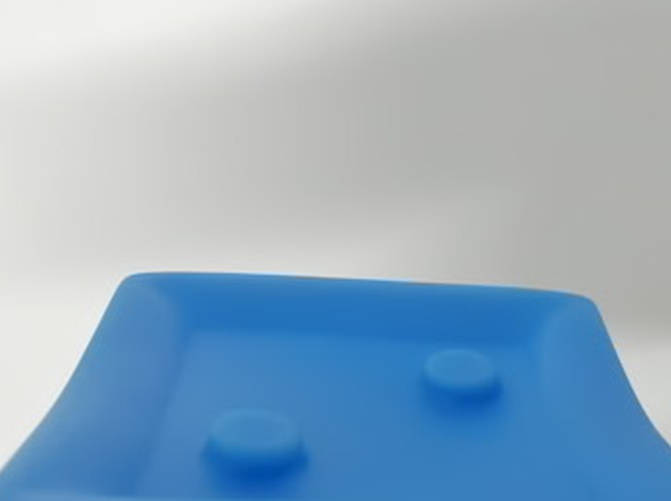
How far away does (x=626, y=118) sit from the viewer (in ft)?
0.642

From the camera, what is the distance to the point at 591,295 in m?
0.206

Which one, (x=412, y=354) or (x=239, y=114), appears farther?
(x=239, y=114)

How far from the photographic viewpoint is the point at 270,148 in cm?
20.0

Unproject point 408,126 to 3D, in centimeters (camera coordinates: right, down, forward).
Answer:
(1.5, -2.5, 19.8)

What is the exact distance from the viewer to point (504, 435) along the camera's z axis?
0.084 metres

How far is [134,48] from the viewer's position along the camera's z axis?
19.6 cm

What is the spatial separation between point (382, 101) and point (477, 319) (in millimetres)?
101

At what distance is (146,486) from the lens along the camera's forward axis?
7.4 cm

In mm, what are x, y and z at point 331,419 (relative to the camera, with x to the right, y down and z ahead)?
(0, 14, 85)

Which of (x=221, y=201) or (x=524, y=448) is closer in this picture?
(x=524, y=448)

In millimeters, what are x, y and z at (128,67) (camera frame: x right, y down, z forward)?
(-40, -36, 197)

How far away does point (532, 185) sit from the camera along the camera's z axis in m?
0.200

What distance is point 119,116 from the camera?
0.655ft

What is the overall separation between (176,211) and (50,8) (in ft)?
0.149

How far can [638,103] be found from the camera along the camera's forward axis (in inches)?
7.66

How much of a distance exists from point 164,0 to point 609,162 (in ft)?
0.304

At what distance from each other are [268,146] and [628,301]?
81 mm

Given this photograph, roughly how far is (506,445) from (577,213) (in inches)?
4.97
